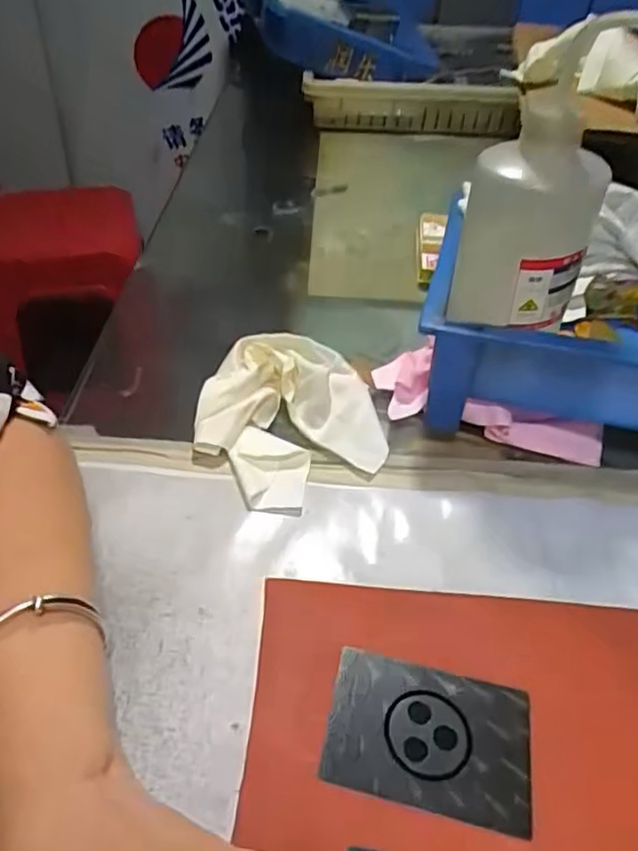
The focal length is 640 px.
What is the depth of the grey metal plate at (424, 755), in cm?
28.1
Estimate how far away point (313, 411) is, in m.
0.408
